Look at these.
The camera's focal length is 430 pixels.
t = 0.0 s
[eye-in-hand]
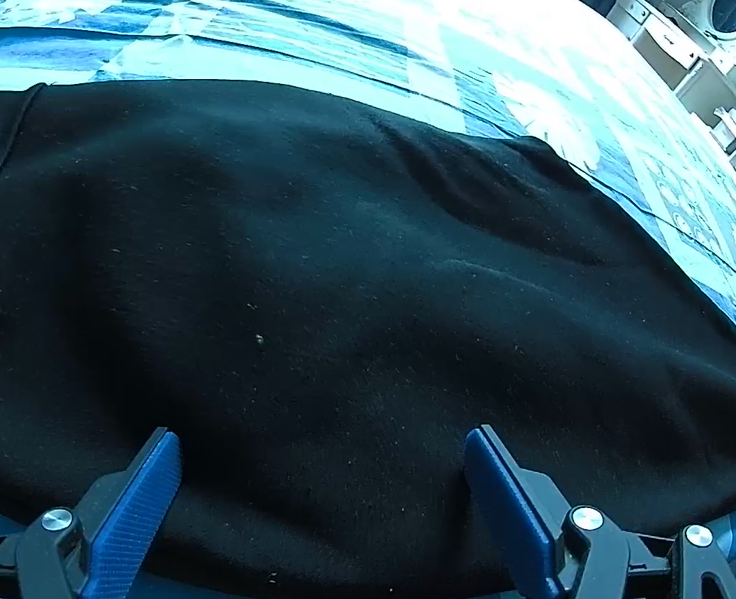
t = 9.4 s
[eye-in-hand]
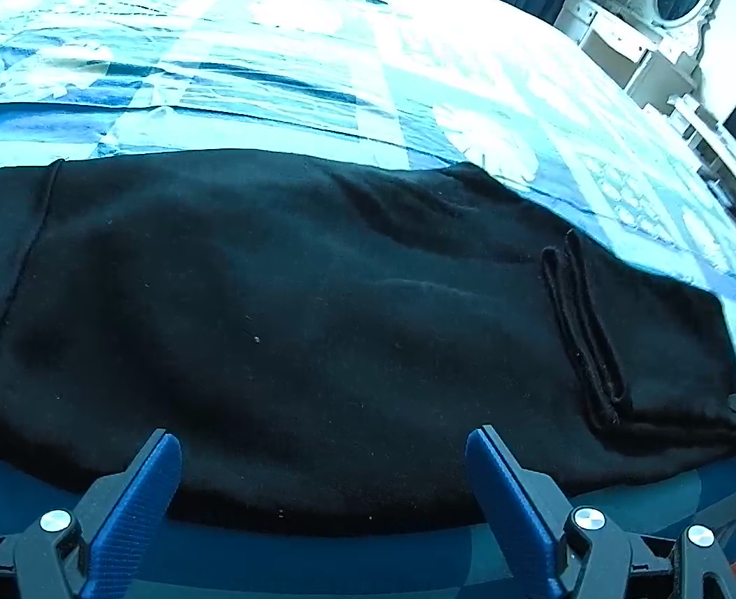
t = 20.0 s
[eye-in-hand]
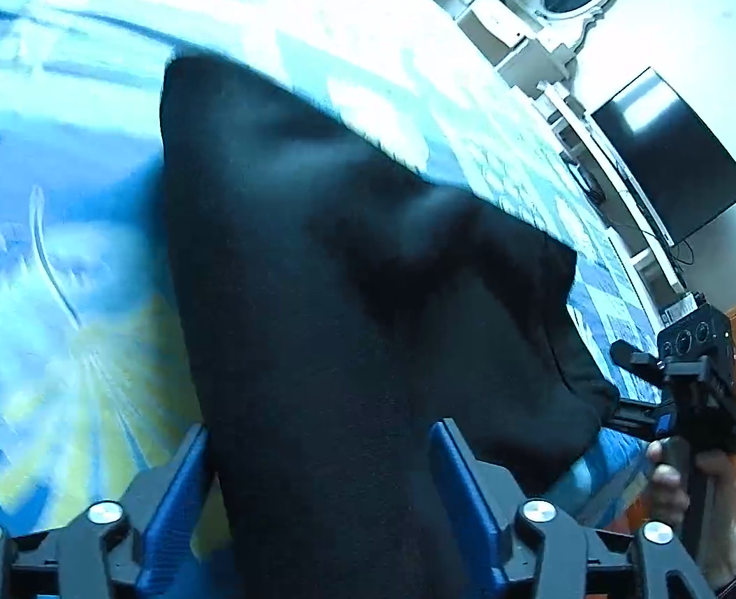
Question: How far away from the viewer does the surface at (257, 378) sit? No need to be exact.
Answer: 0.12 m.

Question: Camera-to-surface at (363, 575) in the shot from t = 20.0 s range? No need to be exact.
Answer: 0.11 m.

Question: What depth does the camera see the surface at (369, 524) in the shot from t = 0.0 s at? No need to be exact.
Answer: 0.10 m.

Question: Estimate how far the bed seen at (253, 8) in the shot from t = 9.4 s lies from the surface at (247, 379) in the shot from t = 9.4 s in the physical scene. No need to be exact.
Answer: 0.52 m.

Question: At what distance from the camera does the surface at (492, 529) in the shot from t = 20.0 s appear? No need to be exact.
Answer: 0.07 m.

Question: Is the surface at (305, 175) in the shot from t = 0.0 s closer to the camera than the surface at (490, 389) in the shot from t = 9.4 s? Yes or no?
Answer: Yes.

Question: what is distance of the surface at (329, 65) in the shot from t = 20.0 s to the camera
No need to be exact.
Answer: 0.39 m.

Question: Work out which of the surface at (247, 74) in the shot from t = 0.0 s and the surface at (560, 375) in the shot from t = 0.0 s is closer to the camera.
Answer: The surface at (560, 375) in the shot from t = 0.0 s.

